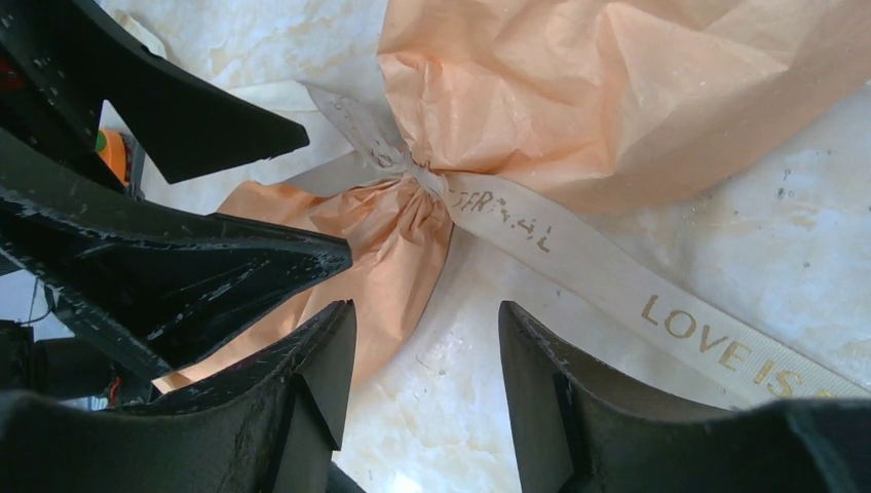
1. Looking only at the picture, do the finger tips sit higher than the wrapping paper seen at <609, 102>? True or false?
False.
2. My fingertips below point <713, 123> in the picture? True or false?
True.
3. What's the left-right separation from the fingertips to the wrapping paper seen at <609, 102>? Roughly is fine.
Probably 6 cm to the right.
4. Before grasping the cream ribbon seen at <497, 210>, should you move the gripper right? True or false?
true
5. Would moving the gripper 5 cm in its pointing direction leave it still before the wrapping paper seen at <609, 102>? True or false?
false
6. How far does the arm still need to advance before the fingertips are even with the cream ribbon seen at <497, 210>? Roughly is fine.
That'd be 3 cm.
